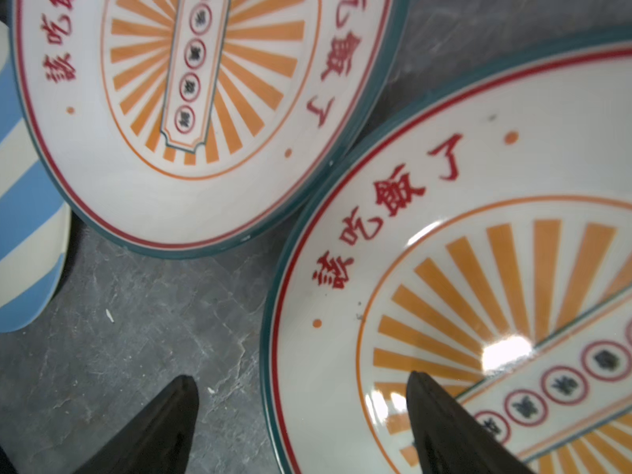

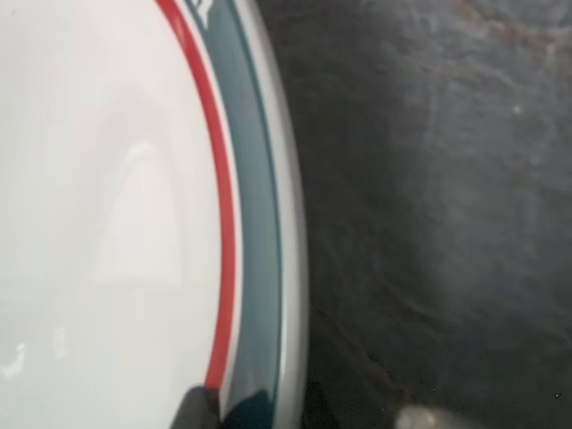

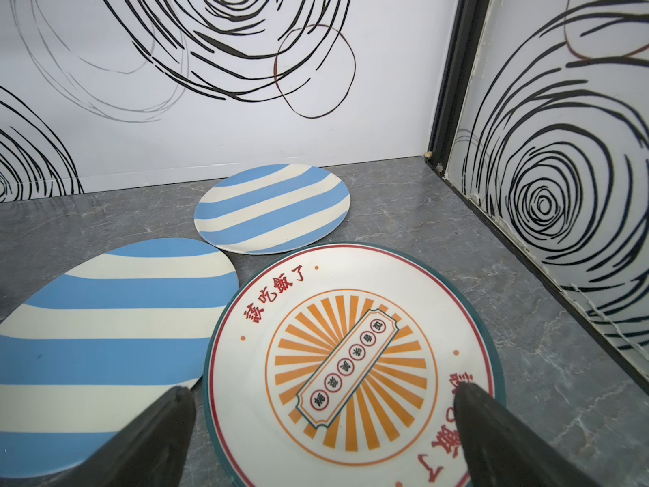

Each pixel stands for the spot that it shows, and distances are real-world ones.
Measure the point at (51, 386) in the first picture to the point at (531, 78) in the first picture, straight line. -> 321 millimetres
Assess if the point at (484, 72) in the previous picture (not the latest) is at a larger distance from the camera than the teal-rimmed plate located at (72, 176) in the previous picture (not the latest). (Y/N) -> N
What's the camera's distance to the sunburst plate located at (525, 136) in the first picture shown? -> 90 millimetres
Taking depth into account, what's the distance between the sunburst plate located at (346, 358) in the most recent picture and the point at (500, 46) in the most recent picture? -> 408 millimetres
